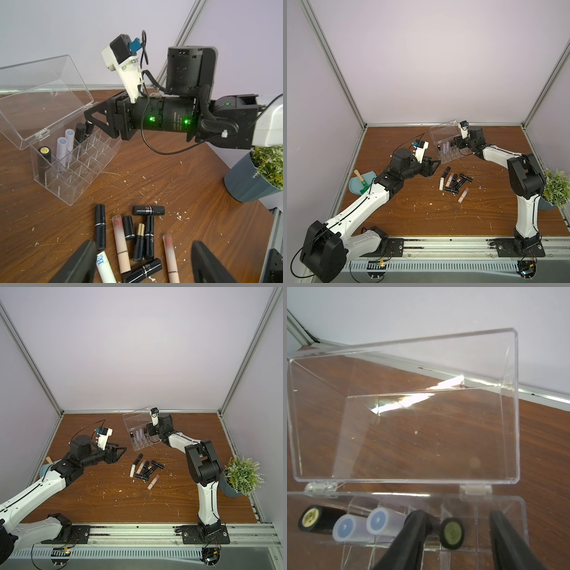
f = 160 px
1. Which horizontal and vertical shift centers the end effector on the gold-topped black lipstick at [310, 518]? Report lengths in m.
left by 0.115 and down by 0.031
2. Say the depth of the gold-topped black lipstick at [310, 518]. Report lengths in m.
0.129
